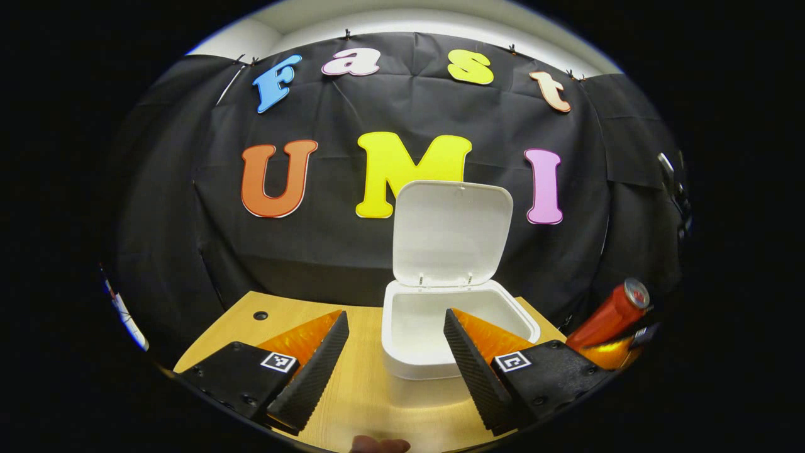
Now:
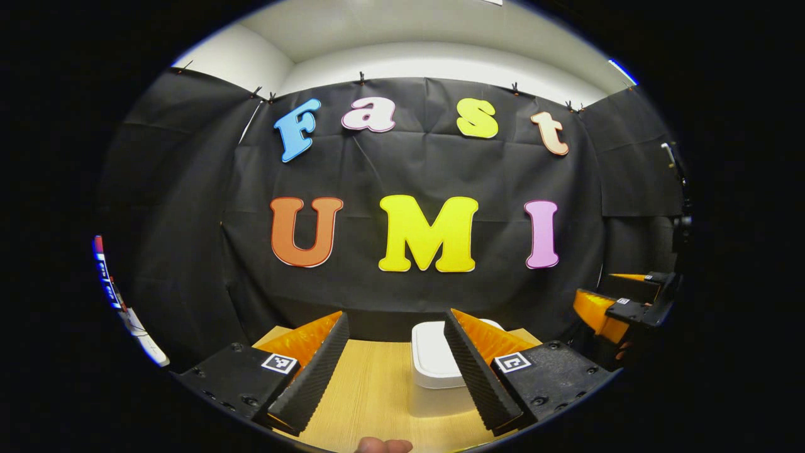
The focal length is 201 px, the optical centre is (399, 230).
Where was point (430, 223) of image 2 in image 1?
[415, 161]
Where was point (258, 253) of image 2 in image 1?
[229, 207]
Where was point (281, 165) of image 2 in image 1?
[256, 116]
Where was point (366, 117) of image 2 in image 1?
[348, 64]
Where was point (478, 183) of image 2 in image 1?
[471, 124]
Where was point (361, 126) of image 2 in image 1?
[342, 71]
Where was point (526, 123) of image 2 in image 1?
[524, 78]
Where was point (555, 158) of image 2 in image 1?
[556, 114]
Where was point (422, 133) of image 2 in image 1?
[409, 75]
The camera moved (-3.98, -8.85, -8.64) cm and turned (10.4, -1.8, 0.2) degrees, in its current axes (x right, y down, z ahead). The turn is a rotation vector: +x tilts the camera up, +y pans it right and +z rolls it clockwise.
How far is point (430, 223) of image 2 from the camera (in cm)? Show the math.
Same point in image 1: (415, 161)
Lens distortion: too large to triangulate
Depth by eye ≈ 67.5 cm
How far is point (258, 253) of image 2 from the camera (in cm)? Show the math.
Same point in image 1: (229, 207)
Lens distortion: too large to triangulate
Depth by eye ≈ 62.4 cm
